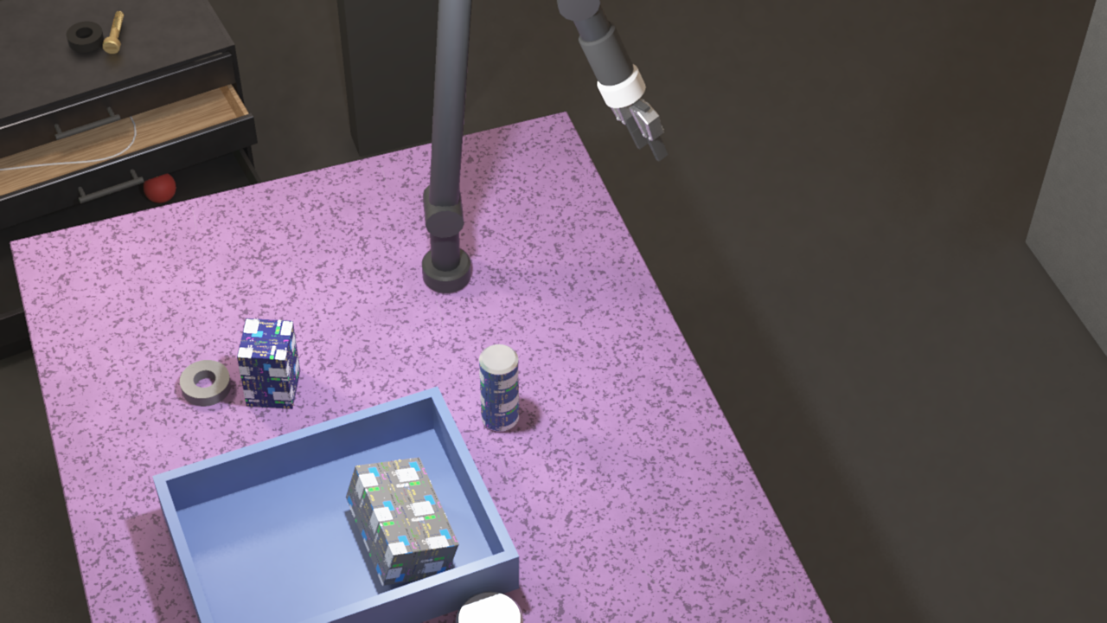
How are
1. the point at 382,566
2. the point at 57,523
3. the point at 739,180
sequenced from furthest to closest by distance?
the point at 739,180 > the point at 57,523 > the point at 382,566

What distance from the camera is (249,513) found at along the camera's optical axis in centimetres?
246.4

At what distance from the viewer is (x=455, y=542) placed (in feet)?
7.747

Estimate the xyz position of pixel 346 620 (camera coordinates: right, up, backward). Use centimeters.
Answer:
(-25.8, -38.5, -228.5)

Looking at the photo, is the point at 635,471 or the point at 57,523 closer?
the point at 635,471

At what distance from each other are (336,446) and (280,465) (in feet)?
0.263

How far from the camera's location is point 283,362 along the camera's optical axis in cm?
250.8

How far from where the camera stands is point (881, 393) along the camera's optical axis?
134.02 inches

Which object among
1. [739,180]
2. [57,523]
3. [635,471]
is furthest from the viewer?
[739,180]

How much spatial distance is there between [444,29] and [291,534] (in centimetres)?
69.6

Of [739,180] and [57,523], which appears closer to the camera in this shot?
[57,523]

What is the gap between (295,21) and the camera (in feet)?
13.415

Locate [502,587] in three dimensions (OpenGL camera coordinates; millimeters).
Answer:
(-67, -357, -2374)

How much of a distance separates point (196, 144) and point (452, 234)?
0.932 metres

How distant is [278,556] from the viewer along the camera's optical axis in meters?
2.419

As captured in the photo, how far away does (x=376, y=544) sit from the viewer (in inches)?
93.14

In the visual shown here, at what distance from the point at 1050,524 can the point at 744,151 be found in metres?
1.047

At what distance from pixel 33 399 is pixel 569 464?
1.301m

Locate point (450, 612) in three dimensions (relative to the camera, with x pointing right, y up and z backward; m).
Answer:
(-0.133, -0.388, -2.368)

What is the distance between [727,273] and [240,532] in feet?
4.690

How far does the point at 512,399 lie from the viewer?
2.514 meters

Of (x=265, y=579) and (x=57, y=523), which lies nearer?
(x=265, y=579)

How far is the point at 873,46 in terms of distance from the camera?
159.37 inches
